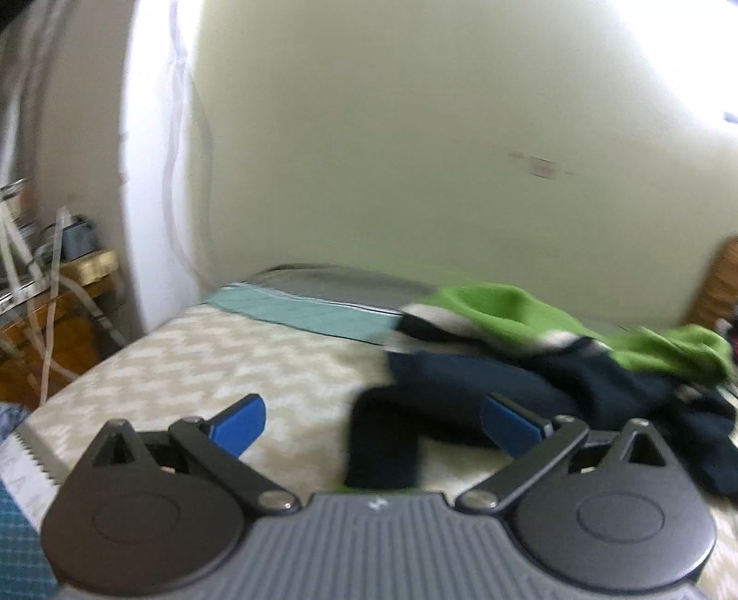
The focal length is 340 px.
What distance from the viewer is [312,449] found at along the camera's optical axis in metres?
0.215

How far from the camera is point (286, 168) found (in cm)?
48.7

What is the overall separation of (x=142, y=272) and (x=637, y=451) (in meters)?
0.597

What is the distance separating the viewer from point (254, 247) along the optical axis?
0.550 metres

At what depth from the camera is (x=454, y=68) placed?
37.5cm

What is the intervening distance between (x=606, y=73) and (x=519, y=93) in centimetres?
15.0

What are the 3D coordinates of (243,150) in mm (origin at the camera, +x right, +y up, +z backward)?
(-222, 274, -487)

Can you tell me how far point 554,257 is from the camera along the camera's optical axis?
454mm

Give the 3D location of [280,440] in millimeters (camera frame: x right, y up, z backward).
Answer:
(-68, -86, -221)

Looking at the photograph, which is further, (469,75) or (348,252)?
(348,252)

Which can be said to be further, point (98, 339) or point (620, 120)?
point (98, 339)

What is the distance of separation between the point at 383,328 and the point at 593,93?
44.6cm

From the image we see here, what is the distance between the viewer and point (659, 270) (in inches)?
16.14

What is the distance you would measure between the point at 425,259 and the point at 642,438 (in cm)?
44.7

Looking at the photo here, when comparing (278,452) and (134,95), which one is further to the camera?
(134,95)

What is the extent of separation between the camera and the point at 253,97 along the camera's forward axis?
447 millimetres

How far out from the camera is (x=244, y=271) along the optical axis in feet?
1.872

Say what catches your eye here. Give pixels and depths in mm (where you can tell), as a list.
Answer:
- sweater (508, 383): 198 mm
- wooden side table (60, 300)
